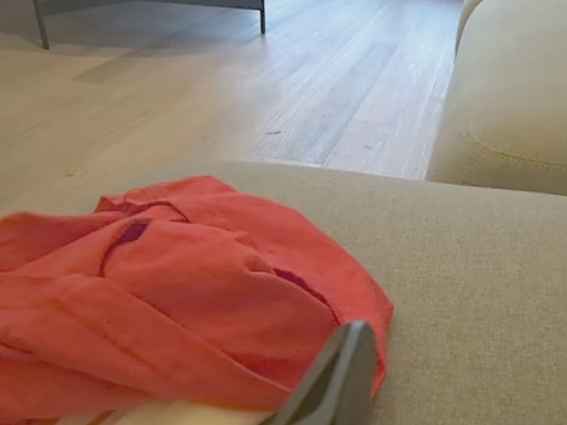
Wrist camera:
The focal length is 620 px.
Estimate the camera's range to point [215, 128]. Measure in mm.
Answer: From the viewpoint of this photo, point [215, 128] is 1467 millimeters away.
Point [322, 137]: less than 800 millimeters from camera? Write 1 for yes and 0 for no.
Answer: 0
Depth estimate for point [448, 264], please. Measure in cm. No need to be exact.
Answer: Point [448, 264] is at a depth of 35 centimeters.
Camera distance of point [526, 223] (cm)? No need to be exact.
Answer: The range from the camera to point [526, 223] is 40 centimeters.
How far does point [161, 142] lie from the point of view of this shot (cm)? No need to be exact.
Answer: The camera is separated from point [161, 142] by 140 centimeters.
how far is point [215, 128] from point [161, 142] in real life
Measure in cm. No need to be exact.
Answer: Point [161, 142] and point [215, 128] are 12 centimeters apart.
